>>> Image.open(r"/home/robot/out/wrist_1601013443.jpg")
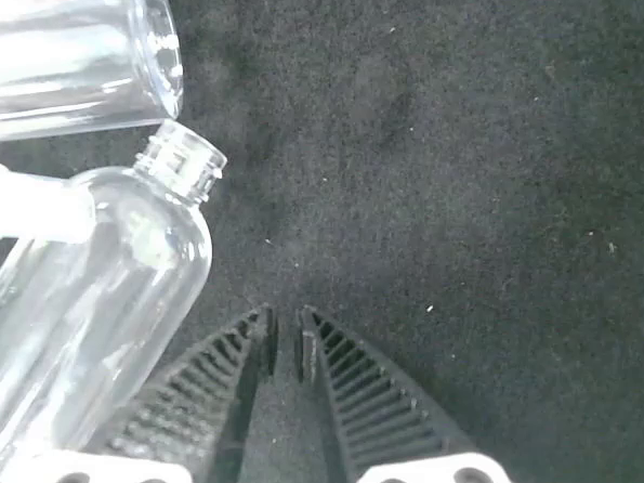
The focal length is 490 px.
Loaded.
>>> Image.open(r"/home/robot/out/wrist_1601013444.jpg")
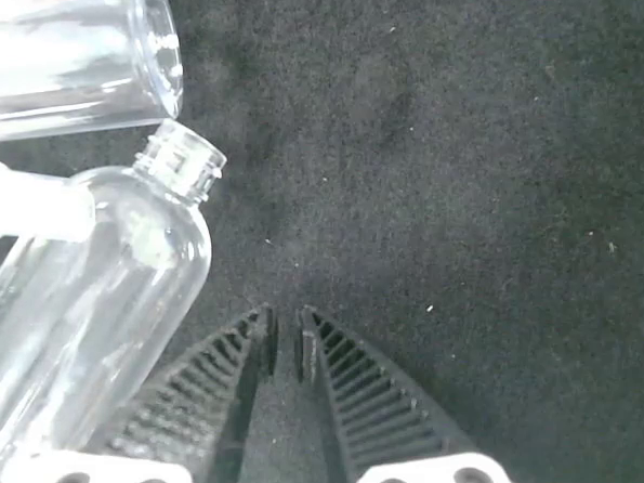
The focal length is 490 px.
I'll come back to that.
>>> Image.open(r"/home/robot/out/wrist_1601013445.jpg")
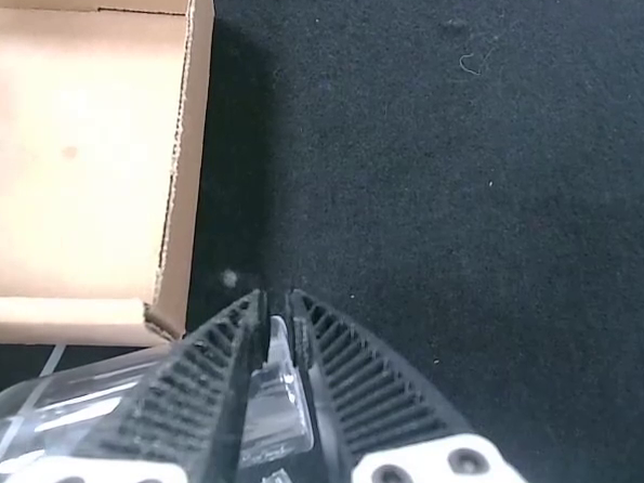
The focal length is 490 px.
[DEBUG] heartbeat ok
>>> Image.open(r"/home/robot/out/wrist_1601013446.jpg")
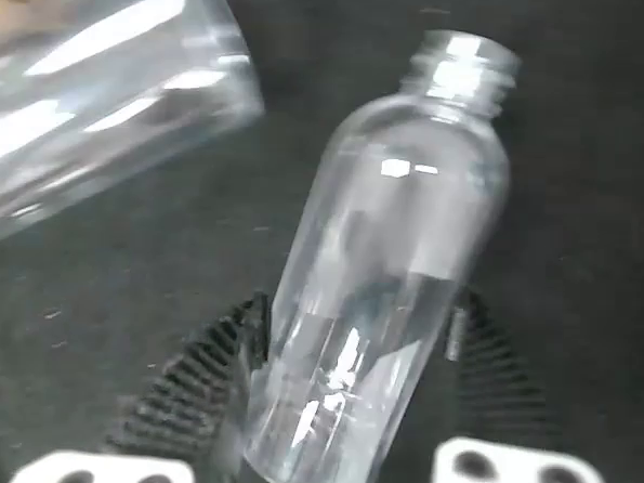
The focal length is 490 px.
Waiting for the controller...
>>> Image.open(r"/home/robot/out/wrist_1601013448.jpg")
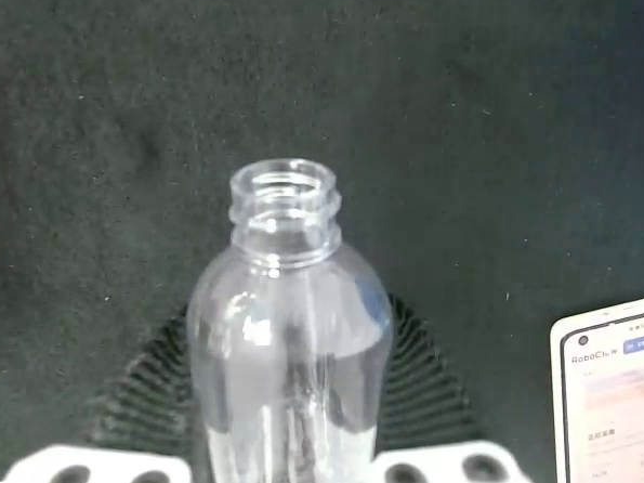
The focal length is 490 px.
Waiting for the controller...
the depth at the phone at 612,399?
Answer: ~0.271 m
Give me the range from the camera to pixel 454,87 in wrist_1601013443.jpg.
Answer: ~0.141 m
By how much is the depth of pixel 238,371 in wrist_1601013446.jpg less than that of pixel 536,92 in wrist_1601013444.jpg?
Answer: 0.035 m
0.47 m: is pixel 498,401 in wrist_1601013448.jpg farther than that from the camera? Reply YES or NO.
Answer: NO
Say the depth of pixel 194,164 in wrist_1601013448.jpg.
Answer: ~0.204 m
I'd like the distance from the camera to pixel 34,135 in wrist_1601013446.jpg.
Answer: ~0.135 m
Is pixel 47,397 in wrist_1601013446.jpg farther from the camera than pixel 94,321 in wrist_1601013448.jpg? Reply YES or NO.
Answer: NO
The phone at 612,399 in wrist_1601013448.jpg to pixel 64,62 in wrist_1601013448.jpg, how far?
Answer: ~0.311 m
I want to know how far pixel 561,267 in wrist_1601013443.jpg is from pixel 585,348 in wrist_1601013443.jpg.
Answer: ~0.023 m
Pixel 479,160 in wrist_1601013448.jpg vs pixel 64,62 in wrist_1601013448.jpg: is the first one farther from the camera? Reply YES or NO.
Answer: YES
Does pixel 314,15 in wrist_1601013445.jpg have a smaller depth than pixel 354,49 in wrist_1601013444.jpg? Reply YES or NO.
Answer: NO
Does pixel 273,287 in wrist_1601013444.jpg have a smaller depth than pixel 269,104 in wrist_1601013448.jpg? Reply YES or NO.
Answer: YES
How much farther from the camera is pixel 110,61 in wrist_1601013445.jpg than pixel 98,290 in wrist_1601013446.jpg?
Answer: 0.065 m
